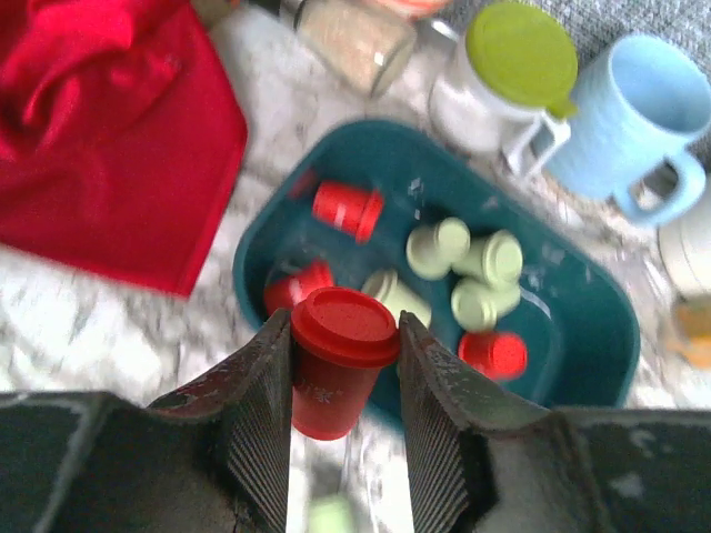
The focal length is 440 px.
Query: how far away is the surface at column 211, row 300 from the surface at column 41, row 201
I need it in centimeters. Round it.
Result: ~12cm
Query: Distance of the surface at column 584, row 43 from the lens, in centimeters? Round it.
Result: ~39cm
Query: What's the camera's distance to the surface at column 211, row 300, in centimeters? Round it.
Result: ~29cm
